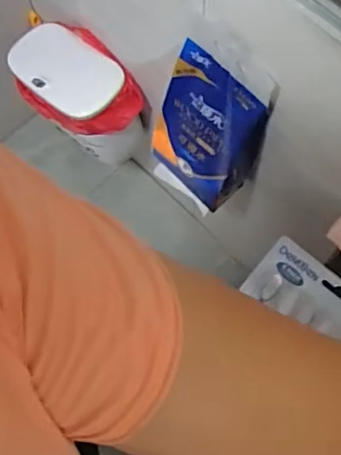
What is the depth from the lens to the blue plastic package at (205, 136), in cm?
93.5
